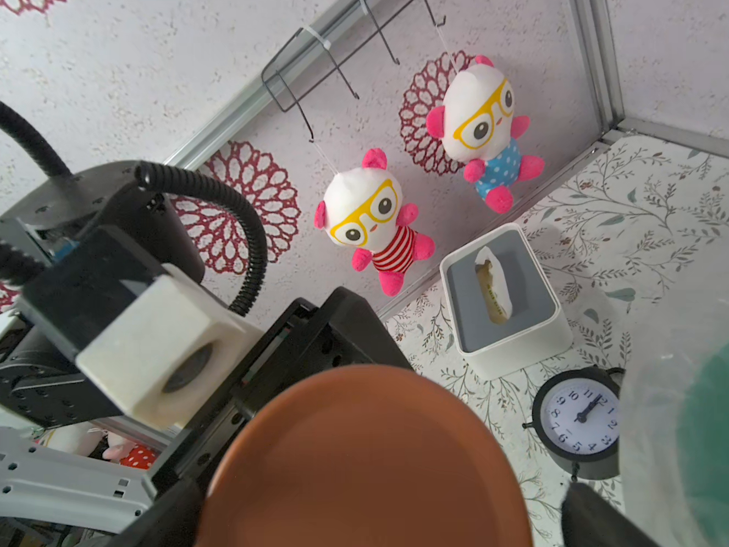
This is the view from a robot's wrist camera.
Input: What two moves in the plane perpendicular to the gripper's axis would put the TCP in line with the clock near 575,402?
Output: Right 18.8 centimetres; down 16.3 centimetres
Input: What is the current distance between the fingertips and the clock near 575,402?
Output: Roughly 33.3 centimetres
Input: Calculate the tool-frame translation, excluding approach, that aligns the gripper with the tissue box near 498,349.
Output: Right 13.1 centimetres; down 15.4 centimetres
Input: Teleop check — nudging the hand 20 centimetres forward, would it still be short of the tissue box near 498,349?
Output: Yes
